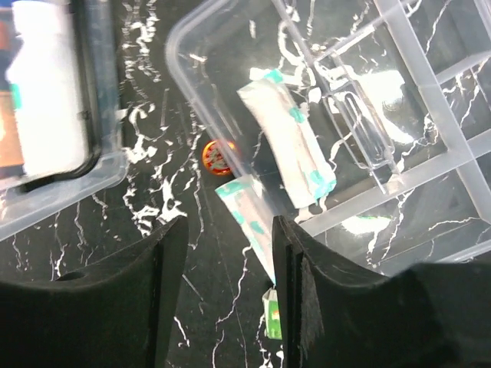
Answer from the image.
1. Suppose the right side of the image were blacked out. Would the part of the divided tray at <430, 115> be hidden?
yes
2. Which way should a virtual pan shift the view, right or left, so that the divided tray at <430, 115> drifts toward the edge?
left
